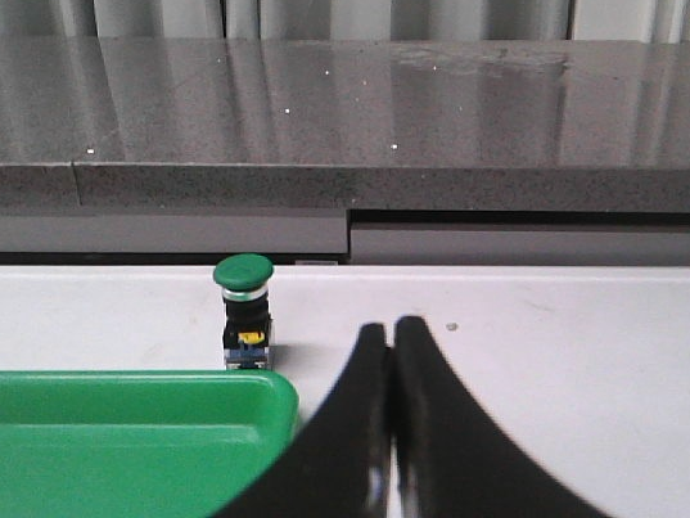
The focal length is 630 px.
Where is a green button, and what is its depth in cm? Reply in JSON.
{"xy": [243, 273], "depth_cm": 40.4}
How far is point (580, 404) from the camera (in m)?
0.411
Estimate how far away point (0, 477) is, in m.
0.352
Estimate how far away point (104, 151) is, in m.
0.554
